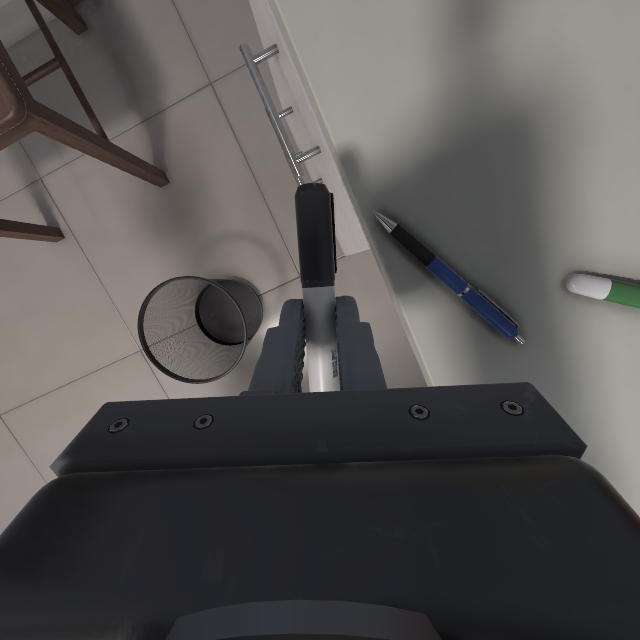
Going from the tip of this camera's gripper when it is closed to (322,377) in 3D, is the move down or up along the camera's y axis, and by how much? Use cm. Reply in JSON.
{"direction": "down", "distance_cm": 3.3}

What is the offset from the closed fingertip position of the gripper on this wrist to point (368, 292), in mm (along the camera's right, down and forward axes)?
(155, -85, 800)

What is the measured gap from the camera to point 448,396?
0.073m

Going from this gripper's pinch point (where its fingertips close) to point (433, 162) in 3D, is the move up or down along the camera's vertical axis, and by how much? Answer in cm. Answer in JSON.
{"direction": "up", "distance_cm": 10.1}

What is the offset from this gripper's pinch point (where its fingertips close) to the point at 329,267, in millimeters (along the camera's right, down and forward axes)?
(4, -23, -15)

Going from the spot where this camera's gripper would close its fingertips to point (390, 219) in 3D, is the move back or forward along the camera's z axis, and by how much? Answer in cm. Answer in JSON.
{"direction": "forward", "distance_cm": 3.7}

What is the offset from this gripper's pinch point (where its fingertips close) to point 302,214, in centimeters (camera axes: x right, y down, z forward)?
(-0.9, -4.7, -1.9)

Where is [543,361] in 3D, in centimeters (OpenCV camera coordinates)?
(16.5, 3.1, 22.3)

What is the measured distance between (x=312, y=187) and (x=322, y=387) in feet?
0.324

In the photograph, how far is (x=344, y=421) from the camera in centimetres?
6.8

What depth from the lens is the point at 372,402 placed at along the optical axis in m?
0.073

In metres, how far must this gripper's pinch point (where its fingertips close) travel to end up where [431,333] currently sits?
0.101

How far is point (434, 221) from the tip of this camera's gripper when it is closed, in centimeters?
10.9

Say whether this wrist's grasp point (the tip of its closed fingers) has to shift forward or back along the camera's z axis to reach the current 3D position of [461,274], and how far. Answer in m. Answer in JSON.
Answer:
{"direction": "forward", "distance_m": 0.049}

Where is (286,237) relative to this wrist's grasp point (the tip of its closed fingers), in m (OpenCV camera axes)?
(-0.105, -0.254, 0.775)

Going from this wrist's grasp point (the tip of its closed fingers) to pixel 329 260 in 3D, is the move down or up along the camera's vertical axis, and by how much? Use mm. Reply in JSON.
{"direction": "up", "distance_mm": 26}

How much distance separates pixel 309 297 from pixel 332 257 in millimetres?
23

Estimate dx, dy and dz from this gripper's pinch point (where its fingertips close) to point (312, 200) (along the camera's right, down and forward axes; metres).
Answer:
(-0.004, -0.053, -0.022)

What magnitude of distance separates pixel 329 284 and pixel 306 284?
0.012 metres

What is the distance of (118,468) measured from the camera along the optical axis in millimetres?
63
